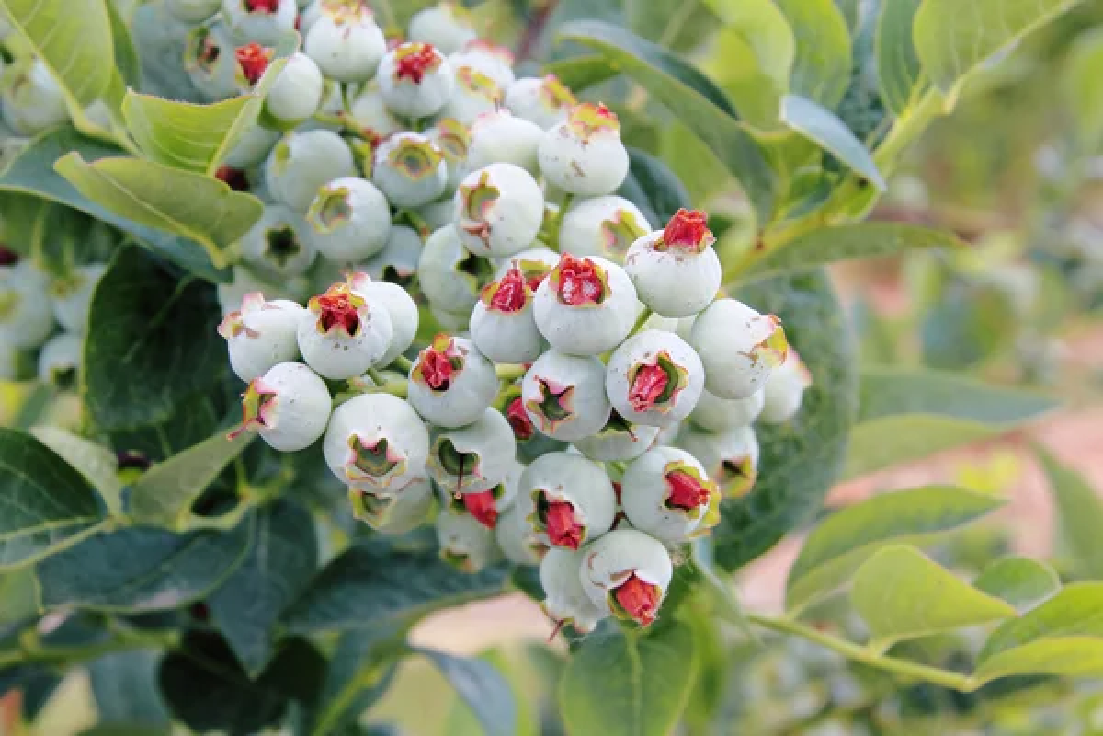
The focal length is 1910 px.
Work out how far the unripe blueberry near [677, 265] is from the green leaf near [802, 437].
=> About 2.9 inches.
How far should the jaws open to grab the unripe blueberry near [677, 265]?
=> About 0.5 inches.
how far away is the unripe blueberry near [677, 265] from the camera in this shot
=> About 8.5 inches.
